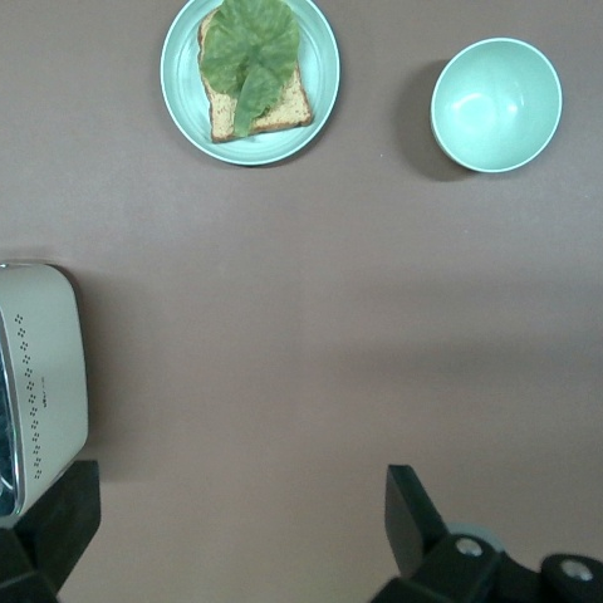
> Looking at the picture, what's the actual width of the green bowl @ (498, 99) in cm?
13 cm
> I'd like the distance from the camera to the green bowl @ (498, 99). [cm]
54 cm
